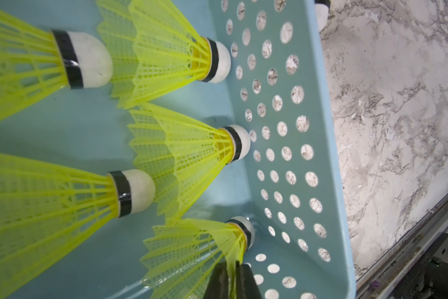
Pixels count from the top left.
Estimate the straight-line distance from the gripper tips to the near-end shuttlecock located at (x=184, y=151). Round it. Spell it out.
seven centimetres

